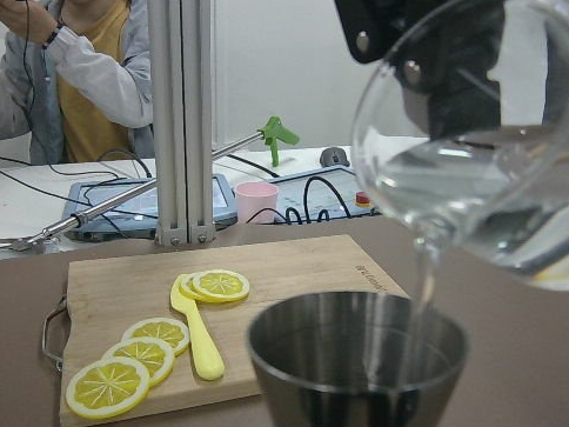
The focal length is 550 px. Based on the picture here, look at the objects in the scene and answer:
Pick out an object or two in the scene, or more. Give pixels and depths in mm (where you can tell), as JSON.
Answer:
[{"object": "glass jug", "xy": [491, 180]}, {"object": "steel cup", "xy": [359, 380], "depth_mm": 141}, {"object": "wooden cutting board", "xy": [305, 280], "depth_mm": 576}, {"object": "yellow knife", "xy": [202, 344], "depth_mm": 453}]

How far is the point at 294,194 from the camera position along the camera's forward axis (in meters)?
1.083

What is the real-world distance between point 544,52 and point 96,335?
446 millimetres

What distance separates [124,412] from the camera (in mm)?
400

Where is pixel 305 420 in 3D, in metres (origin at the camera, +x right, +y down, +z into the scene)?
(0.004, 0.042, 0.110)

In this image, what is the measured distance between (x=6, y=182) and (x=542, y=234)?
123.1 centimetres

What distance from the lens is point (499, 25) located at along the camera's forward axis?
10.8cm

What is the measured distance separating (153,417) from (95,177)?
893mm

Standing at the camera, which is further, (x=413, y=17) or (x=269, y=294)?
(x=269, y=294)

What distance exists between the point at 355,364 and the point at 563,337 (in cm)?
47.0

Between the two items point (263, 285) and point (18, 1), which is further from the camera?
point (18, 1)

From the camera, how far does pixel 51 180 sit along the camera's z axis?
46.76 inches

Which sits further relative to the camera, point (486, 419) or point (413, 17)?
point (486, 419)

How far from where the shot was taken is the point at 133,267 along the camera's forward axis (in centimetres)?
58.9

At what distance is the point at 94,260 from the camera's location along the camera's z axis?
0.600 meters

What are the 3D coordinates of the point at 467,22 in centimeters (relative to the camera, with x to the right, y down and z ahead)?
(3.7, -3.9, 11.1)

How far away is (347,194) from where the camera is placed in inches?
42.91

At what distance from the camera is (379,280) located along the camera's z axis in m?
0.582
